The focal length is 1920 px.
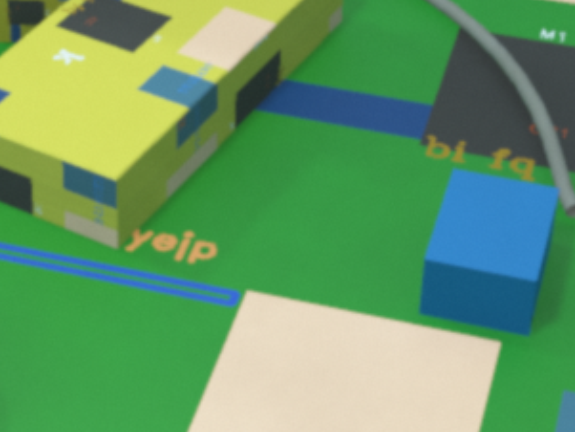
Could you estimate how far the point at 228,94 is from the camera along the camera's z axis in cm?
78.6

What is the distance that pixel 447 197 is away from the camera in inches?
28.82

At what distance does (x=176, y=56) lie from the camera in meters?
0.784

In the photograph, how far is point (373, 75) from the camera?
840 millimetres

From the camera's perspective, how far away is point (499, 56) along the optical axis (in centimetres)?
84.5
